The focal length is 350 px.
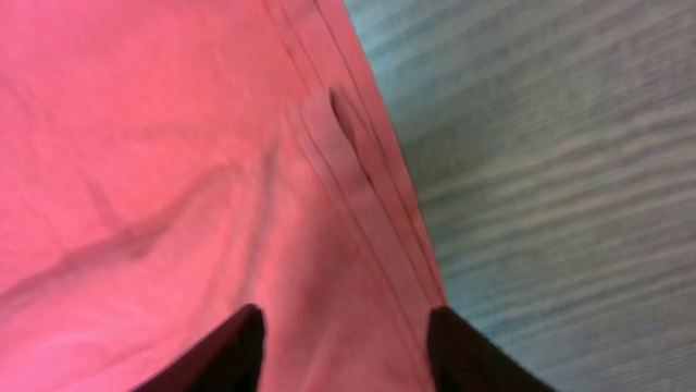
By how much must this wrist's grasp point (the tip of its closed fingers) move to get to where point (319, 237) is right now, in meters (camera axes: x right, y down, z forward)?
(-0.012, -0.015, 0.068)

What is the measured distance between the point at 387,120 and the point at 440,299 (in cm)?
8.6

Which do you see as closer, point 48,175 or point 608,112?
point 608,112

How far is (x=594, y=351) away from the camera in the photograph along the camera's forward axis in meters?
0.164

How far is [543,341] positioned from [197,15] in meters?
0.213

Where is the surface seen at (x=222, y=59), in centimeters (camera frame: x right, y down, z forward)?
(-5.3, -5.8, 15.1)

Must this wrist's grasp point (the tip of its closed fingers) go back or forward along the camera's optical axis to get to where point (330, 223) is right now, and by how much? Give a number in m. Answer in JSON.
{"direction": "forward", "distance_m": 0.066}

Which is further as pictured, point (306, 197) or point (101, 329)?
point (101, 329)

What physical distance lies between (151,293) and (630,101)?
9.14 inches

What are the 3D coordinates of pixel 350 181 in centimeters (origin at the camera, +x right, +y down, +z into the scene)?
(0.3, -0.6, 15.6)

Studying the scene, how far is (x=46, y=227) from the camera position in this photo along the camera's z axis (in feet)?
0.563

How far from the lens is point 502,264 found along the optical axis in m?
0.159

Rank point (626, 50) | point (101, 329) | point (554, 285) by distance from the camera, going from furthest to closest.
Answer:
1. point (101, 329)
2. point (554, 285)
3. point (626, 50)

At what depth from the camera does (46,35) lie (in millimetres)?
154

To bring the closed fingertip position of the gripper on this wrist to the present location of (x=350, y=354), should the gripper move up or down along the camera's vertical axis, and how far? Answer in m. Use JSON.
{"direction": "down", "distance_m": 0.044}

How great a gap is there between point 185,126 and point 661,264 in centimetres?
22.0

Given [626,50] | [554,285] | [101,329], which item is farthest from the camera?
[101,329]

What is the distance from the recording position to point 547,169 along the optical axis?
0.492 feet

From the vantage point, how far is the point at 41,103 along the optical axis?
0.526 ft

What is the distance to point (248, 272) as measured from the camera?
0.168m

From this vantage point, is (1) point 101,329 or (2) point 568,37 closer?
(2) point 568,37

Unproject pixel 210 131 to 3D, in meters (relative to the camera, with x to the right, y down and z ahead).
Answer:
(-0.060, -0.028, 0.157)

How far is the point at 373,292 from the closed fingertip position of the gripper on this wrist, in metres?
0.073

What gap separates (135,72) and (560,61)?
180 millimetres

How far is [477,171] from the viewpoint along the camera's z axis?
152mm

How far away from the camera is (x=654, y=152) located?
14.6 cm
